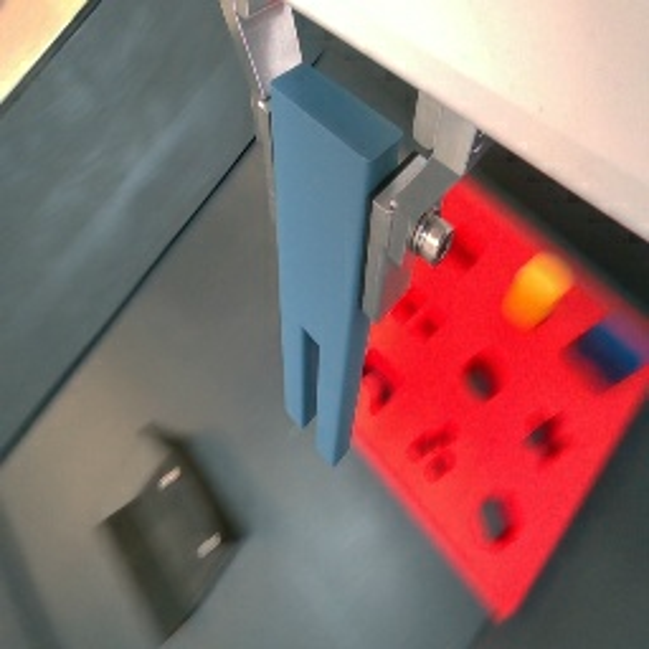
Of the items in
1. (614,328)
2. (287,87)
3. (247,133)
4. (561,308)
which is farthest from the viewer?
(247,133)

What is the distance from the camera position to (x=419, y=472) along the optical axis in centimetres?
36.3

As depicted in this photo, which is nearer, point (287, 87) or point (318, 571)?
point (287, 87)

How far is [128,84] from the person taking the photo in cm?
49.0

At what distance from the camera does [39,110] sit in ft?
1.522

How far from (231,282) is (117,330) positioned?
16.4 cm

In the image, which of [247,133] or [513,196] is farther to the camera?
[247,133]

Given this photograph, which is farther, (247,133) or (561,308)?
(247,133)

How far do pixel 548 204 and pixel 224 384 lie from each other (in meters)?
0.395

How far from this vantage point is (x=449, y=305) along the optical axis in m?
0.396

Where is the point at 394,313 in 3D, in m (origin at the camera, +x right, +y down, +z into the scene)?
(0.079, -0.009, 0.406)

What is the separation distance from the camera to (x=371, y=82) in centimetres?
53.8

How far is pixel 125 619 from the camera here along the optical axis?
1.418 feet

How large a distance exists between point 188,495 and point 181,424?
2.54 inches

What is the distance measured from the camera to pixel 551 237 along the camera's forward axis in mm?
436

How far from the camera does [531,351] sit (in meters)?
0.370

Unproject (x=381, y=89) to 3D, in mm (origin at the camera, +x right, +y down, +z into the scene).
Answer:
(87, -237, 530)

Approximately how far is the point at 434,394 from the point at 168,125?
415 mm

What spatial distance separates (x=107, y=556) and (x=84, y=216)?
31.1 cm

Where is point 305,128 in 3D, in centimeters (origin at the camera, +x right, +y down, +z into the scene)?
(-0.3, -4.2, 11.3)

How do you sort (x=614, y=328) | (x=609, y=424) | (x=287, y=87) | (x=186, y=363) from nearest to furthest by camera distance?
1. (x=287, y=87)
2. (x=614, y=328)
3. (x=609, y=424)
4. (x=186, y=363)

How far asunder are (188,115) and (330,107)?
0.472m

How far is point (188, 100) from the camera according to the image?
517 mm
